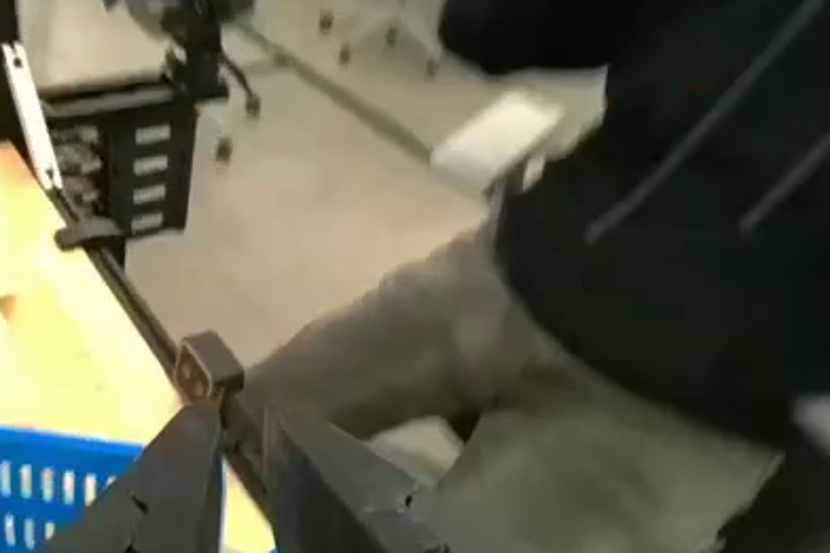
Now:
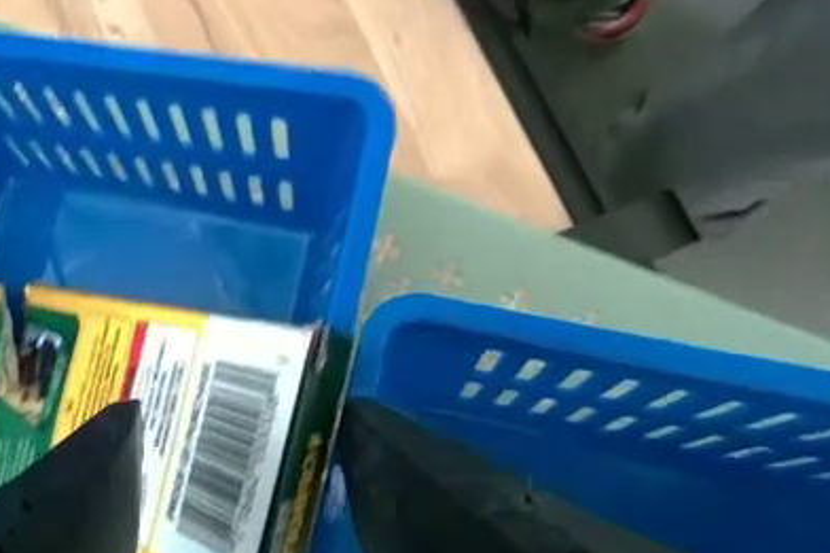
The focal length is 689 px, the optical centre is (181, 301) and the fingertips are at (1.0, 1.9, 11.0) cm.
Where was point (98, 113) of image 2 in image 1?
[13, 481]
